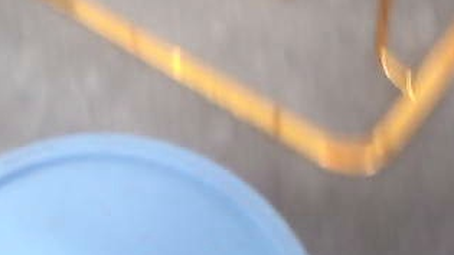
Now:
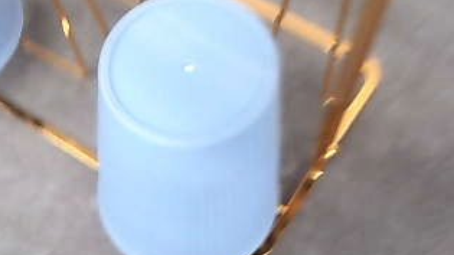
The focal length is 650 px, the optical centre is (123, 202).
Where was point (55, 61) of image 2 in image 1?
out of view
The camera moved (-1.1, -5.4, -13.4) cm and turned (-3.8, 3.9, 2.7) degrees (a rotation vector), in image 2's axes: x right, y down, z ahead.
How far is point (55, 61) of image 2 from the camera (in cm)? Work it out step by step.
In image 1: out of view, so can't triangulate
Depth ≈ 37.7 cm
